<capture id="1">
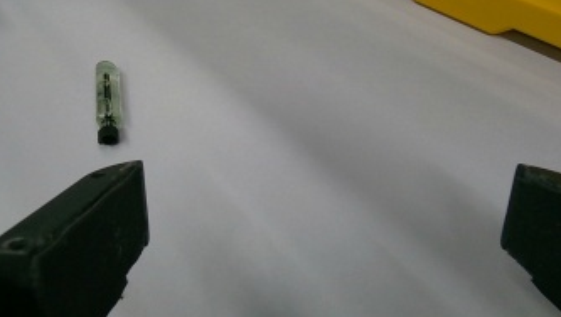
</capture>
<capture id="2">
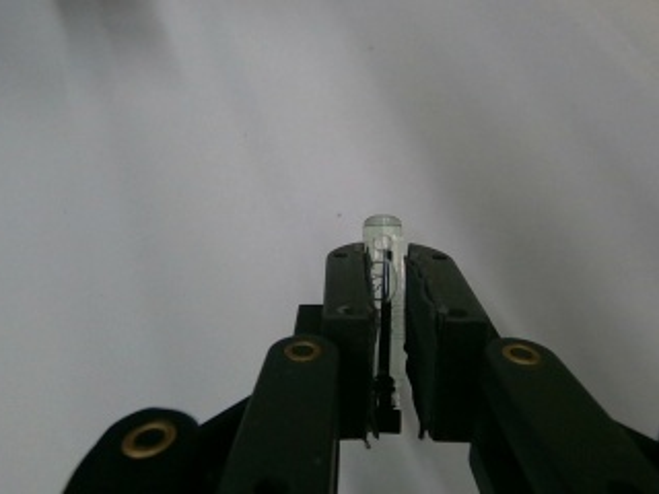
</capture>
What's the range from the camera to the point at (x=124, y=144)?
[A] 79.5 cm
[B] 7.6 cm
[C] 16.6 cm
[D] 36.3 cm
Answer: C
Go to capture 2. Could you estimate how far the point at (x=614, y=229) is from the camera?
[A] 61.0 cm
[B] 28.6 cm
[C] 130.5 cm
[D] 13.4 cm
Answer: D
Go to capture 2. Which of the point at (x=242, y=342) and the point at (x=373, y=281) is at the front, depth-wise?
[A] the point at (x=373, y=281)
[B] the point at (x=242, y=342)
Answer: A
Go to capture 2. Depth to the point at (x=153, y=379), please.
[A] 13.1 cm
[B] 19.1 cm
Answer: A
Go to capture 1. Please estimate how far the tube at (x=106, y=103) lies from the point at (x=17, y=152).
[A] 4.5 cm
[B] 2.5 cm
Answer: A
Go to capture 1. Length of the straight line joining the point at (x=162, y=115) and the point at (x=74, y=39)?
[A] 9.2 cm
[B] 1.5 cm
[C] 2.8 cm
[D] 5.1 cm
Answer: A
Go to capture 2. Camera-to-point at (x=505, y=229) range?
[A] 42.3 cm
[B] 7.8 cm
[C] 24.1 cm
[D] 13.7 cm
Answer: D
